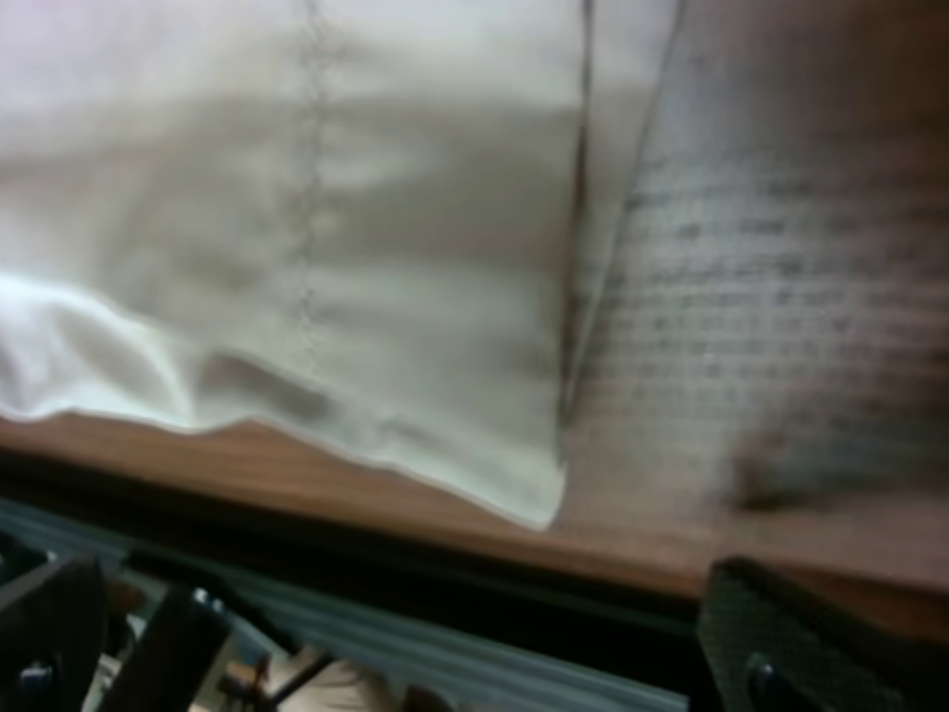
1. Hey, is the cream cloth at (186, 216) within 3.7 in of your fingertips right now? Write 1 for yes and 0 for no.
1
